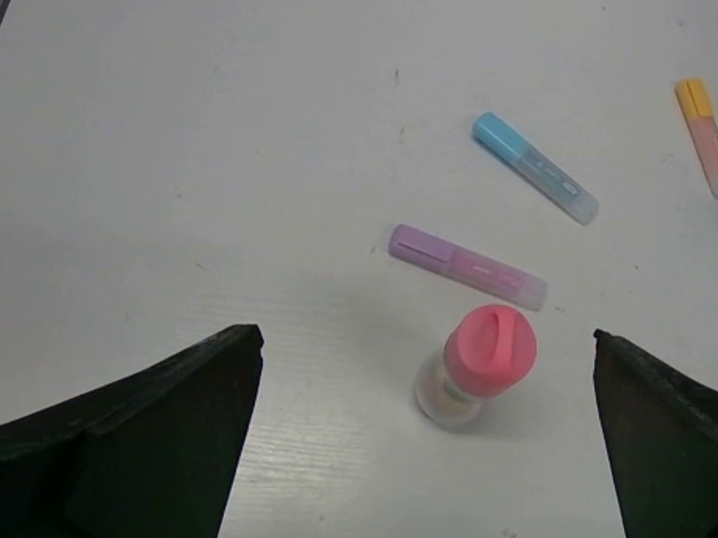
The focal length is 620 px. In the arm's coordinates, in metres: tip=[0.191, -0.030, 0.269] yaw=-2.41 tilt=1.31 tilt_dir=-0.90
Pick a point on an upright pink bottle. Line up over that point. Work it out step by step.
Upright pink bottle: at (477, 363)
Going straight down, the gripper lands at: (350, 468)
Offset right in the image ≈ 0.050 m
Offset up in the image ≈ 0.036 m
Image right, in the arm's axes = (cos(yaw), sin(yaw)) = (cos(-2.41), sin(-2.41)) = (-0.744, -0.668)
Image up, in the arm's axes = (-sin(yaw), cos(yaw)) = (0.668, -0.744)
Move = offset right × image right + offset up × image up = 0.050 × (-0.744, -0.668) + 0.036 × (0.668, -0.744) = (-0.013, -0.060) m
New position = tip + move = (0.191, -0.030) + (-0.013, -0.060) = (0.178, -0.090) m
Distance to move = √((-0.013)² + (-0.060)²) = 0.061 m
Already lined up (within 0.02 m)? 0.061 ≥ 0.02, so no
